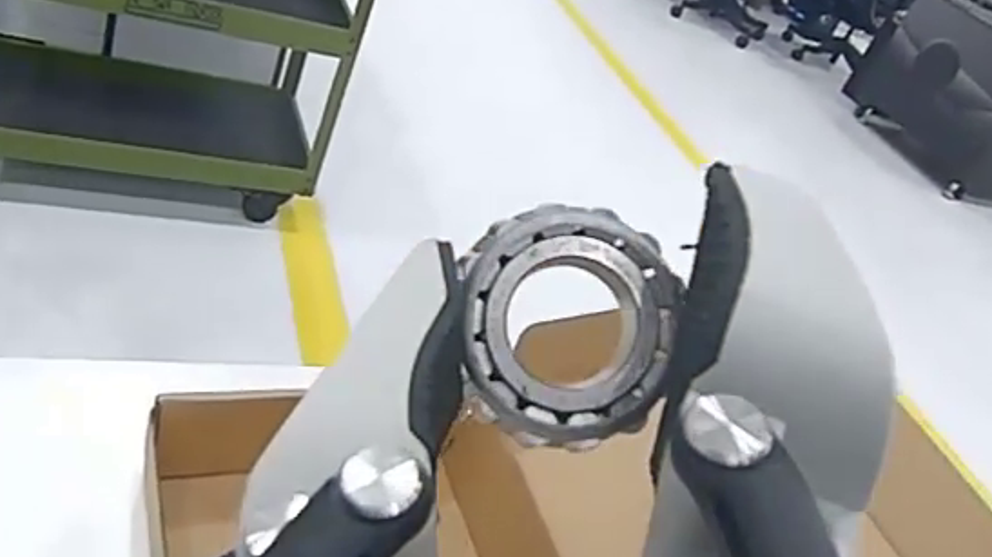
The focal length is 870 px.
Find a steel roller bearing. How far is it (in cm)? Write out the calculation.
Location: (592, 242)
Opposite edges: (571, 207), (571, 445)
Size in pixels = 445 - 207 = 238 px
Physical size ≈ 3.3 cm
Depth = focal length · physical size / size in pixels = 870 · 3.3 / 238 = 12.1 cm
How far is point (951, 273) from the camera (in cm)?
256.7
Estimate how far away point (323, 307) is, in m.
1.515
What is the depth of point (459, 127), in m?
2.165
